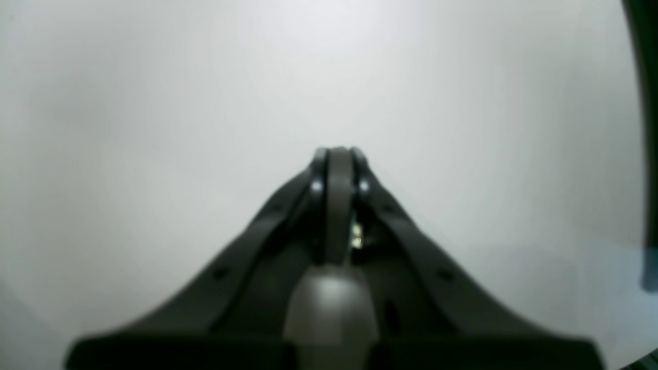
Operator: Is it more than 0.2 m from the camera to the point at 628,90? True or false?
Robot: False
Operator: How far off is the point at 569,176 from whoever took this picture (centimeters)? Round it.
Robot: 13 cm from the camera.
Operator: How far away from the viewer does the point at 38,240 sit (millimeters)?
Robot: Close to 132 mm.
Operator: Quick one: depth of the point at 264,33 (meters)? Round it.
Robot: Close to 0.11 m.
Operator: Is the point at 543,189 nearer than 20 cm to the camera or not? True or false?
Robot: True
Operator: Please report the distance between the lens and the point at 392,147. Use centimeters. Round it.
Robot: The depth is 12 cm.
